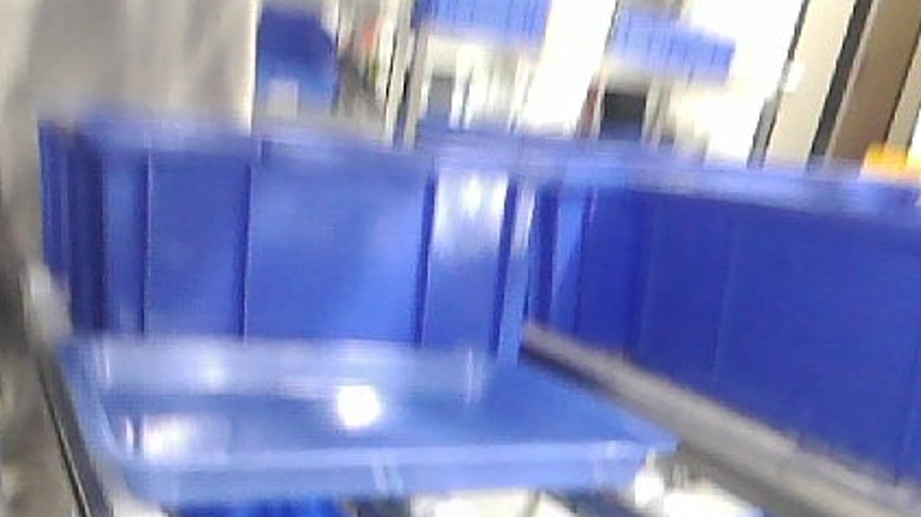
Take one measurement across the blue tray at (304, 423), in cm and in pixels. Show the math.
True span ~ 33.3 cm
Opposite edges: (82, 419), (660, 431)
Span in pixels = sqrt((660 - 82)**2 + (431 - 419)**2) = 578 px
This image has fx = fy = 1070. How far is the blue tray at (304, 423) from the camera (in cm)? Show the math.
Depth = focal length * true span / span in pixels = 1070 * 33.3 / 578 = 61.6 cm
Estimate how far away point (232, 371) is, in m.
0.726
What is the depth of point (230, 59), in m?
1.094
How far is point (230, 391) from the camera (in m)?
0.710
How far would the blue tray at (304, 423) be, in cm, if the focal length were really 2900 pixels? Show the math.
Depth = focal length * true span / span in pixels = 2900 * 33.3 / 578 = 167.1 cm
